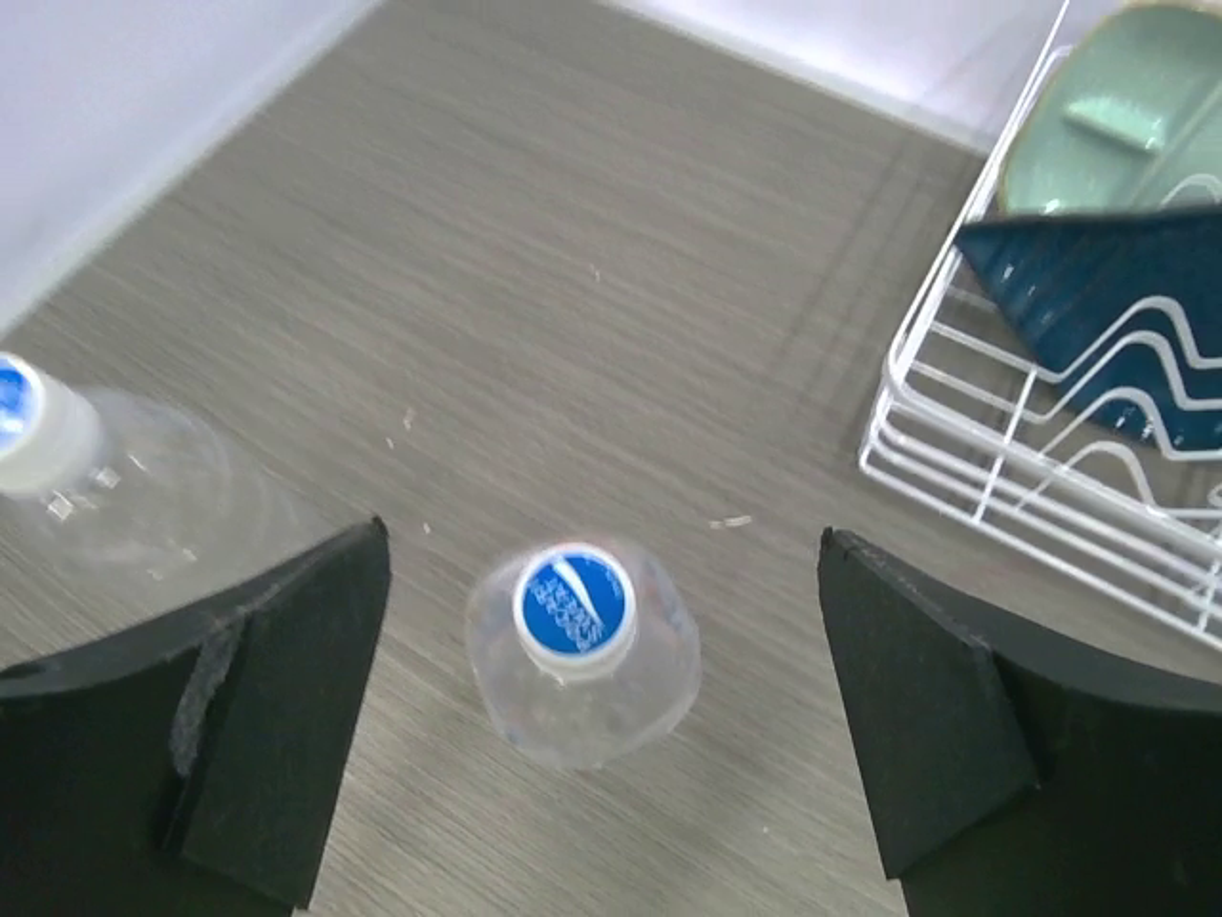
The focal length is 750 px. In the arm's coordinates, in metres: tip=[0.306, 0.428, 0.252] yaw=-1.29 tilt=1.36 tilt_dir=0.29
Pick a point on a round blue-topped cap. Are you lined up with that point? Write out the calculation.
Round blue-topped cap: at (573, 604)
Where the gripper would land if it went straight down: (604, 591)
Offset right in the picture: about -0.007 m
Offset up in the picture: about -0.003 m
Picture right, in the arm's axes = (cos(yaw), sin(yaw)) = (cos(-1.29), sin(-1.29)) = (0.277, -0.961)
Picture up, in the arm's axes = (-sin(yaw), cos(yaw)) = (0.961, 0.277)
Move = offset right * picture right + offset up * picture up = -0.007 * (0.277, -0.961) + (-0.003) * (0.961, 0.277) = (-0.005, 0.006) m
Target = tip + move = (0.306, 0.428) + (-0.005, 0.006) = (0.301, 0.434) m
Distance to move = sqrt((-0.005)^2 + 0.006^2) = 0.008 m
Lined up (within 0.02 m)? 0.008 < 0.02, so yes
